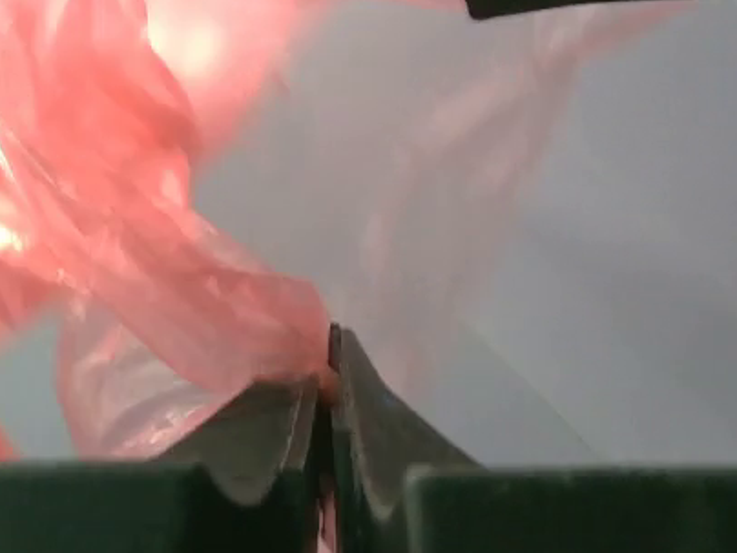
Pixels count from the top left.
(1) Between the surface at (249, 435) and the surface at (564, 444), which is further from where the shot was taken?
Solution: The surface at (564, 444)
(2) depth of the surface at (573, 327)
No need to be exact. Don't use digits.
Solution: Six hundred ninety-five millimetres
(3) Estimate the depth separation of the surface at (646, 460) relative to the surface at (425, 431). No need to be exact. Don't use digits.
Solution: Six hundred twenty-seven millimetres
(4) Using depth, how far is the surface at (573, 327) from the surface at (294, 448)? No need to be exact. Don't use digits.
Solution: Six hundred forty-six millimetres
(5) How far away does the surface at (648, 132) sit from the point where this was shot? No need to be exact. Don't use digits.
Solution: Five hundred sixty-five millimetres
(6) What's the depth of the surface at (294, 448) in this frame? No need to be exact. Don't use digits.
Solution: Eighty-three millimetres
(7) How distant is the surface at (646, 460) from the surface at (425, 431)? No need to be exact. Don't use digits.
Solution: Six hundred ninety-nine millimetres
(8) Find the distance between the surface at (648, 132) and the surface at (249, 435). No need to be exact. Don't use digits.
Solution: Five hundred forty-nine millimetres
